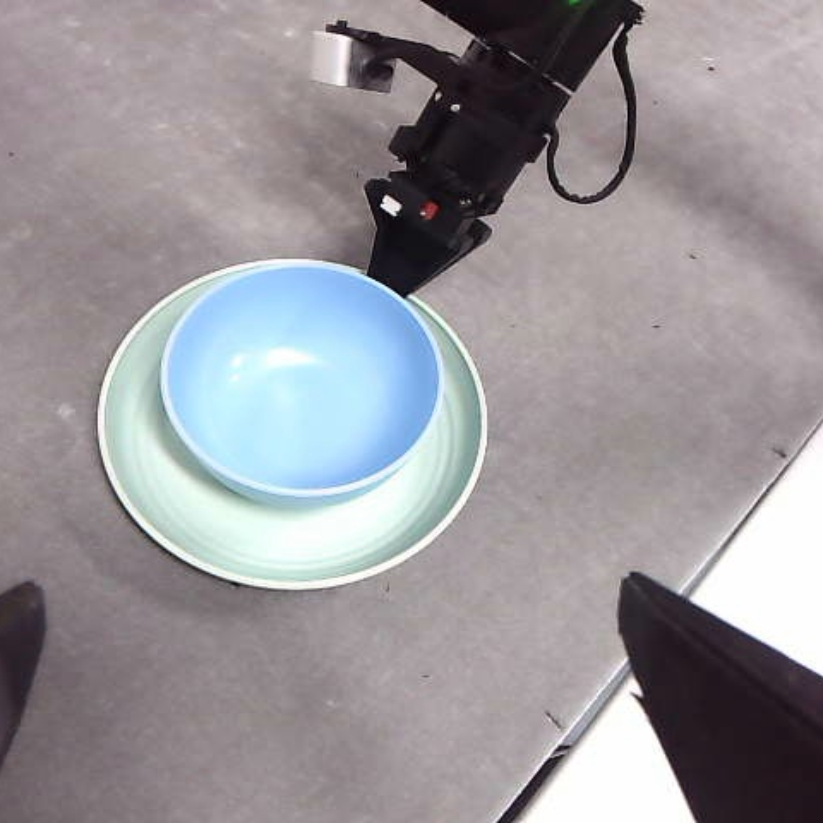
1. the blue bowl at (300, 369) less than 50 centimeters from the end effector fingertips
Return a boolean.
True
2. On which side, left or right, of the fingers is the green plate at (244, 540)?
Left.
3. What's the along-axis gap between the gripper tips and the green plate, in centimetres?
23.0 centimeters.
